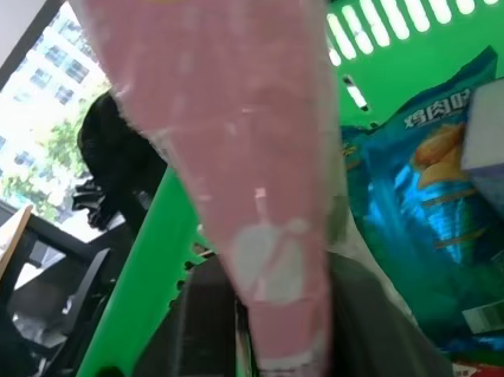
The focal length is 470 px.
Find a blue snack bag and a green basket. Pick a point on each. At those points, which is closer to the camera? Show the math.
Blue snack bag: pixel (440, 242), depth ≈ 20.9 cm
Green basket: pixel (372, 83), depth ≈ 29.4 cm
Depths: 20.9 < 29.4
Closer to the camera: blue snack bag
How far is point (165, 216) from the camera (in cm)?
26.5
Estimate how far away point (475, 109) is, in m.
0.21
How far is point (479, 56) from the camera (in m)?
0.22
